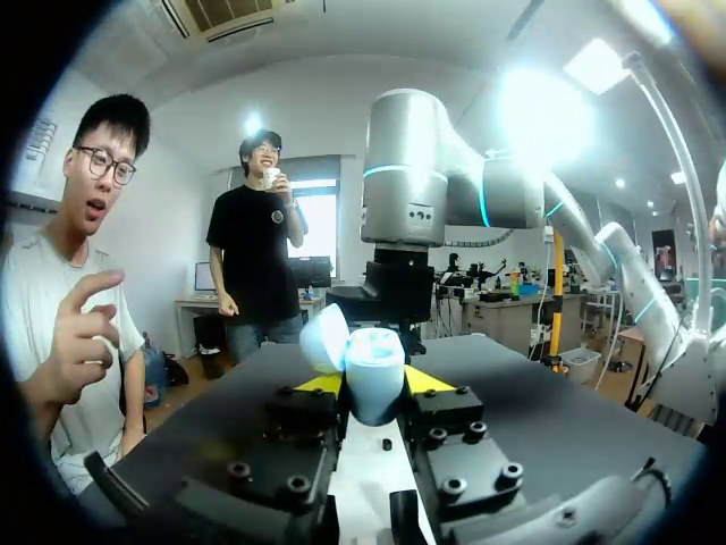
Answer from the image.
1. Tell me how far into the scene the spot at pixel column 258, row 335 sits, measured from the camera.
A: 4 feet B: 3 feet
B
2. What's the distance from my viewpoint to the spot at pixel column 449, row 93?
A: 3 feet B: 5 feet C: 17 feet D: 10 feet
B
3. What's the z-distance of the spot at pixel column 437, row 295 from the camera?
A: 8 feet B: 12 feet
A
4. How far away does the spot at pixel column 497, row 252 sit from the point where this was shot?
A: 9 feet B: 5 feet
A
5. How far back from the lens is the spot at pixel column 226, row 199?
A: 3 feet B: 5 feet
A
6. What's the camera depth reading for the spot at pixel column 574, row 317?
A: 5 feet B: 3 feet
A
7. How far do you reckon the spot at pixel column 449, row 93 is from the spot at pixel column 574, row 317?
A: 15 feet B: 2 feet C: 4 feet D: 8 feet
D
